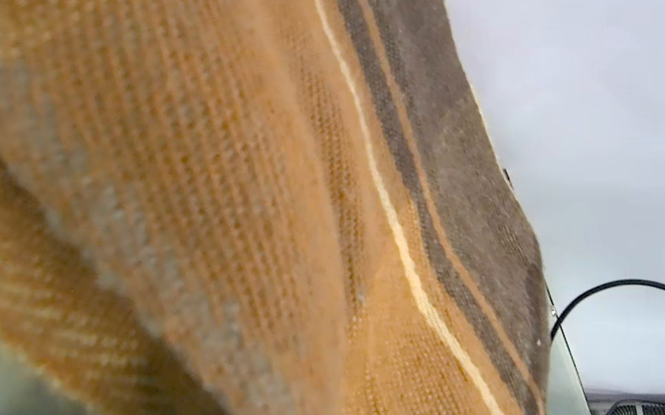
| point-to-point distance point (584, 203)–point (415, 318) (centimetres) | 41.1 |
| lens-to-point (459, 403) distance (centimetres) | 14.2 |
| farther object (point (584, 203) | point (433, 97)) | point (584, 203) |
